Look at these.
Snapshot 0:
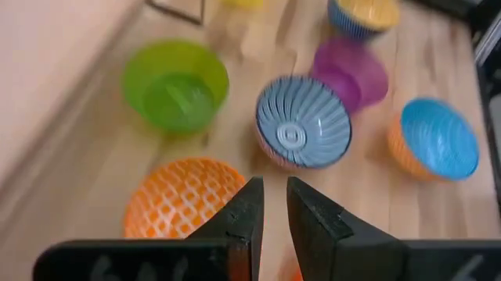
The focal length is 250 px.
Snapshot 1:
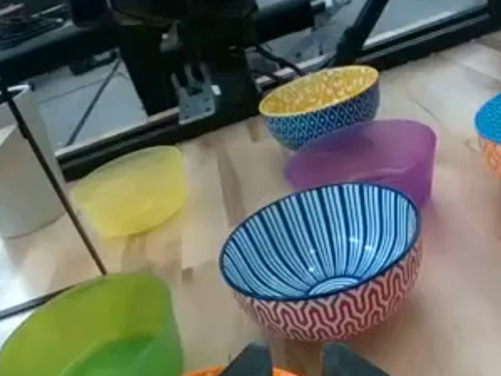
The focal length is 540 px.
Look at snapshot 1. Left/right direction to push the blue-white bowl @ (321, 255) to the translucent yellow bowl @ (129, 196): left.
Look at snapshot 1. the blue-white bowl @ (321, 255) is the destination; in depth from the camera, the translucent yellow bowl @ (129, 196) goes closer
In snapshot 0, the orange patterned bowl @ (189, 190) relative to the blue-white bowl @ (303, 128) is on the left.
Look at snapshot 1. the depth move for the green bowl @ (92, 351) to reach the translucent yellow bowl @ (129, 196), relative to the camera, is farther
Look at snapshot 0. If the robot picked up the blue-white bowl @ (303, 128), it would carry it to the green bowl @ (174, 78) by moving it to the left in the frame.
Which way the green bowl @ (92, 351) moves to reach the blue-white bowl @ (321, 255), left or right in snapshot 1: right.
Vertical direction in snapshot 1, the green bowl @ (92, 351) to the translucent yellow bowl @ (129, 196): up.
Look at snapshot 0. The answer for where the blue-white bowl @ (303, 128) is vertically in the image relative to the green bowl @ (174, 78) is down.
